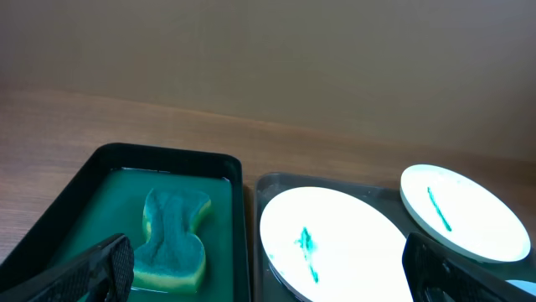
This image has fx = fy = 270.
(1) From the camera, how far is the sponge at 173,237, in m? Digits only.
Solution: 0.27
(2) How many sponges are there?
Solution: One
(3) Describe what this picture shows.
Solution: A green and yellow sponge sits in a black-rimmed tray with a green bottom, next to white plates with teal marks on and around a dark tray on a wooden surface.
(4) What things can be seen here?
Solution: Sponge, trays, white plates, wooden surface, grey wall, black gripper fingers
